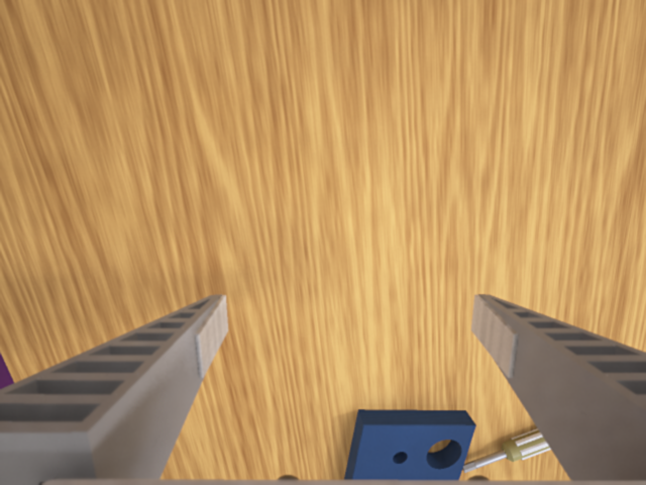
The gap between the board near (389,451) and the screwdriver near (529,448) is 5 millimeters.
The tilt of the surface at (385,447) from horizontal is 0 deg.
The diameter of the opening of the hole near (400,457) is 11 millimeters.
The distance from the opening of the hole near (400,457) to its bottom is 8 millimeters.
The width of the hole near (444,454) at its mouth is 27 millimeters.
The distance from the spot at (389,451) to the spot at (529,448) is 114 millimeters.
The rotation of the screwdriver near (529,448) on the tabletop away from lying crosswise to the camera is 17 deg.
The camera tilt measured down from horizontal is 70 deg.
